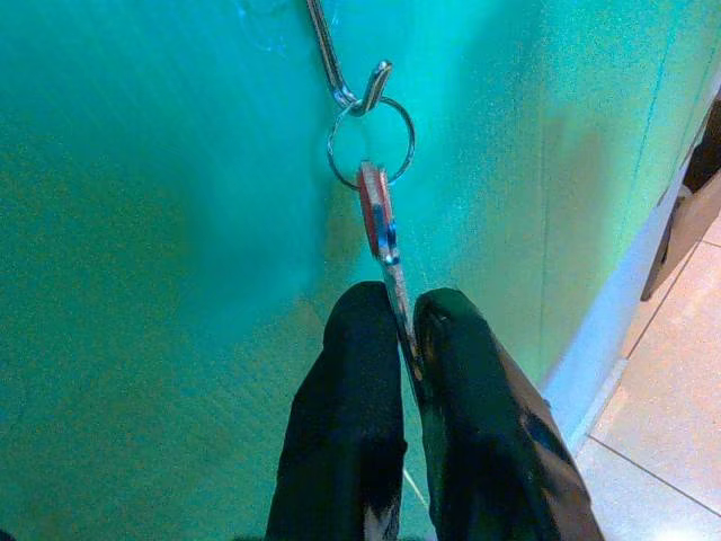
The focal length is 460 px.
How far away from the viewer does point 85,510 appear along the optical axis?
0.090m

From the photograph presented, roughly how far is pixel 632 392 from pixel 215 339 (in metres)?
0.881

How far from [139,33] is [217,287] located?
45 mm

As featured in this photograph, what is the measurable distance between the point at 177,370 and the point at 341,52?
69 millimetres

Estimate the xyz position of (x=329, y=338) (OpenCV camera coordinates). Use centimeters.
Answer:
(-0.6, 1.2, 8.4)

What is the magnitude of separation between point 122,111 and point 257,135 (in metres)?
0.022

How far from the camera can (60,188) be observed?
0.212ft

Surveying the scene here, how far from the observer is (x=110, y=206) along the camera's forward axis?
7.0 centimetres

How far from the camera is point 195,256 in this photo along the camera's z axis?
3.25 inches

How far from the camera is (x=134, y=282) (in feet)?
0.254

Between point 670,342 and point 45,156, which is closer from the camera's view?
point 45,156

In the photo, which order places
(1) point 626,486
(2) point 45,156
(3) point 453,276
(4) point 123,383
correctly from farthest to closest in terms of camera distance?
1. (1) point 626,486
2. (3) point 453,276
3. (4) point 123,383
4. (2) point 45,156

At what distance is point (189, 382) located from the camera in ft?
0.311

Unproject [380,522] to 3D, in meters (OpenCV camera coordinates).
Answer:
(0.002, 0.034, 0.063)

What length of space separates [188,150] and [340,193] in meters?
0.036

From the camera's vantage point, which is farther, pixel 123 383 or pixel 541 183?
pixel 541 183

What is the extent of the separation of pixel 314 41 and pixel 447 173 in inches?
2.36

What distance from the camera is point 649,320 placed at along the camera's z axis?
0.844 metres

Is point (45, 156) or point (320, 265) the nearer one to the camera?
point (45, 156)

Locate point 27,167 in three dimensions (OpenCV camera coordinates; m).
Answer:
(-0.045, -0.014, 0.061)

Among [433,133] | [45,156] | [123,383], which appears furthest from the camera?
[433,133]

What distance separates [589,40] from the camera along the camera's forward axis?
160 millimetres

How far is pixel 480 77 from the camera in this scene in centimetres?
12.2
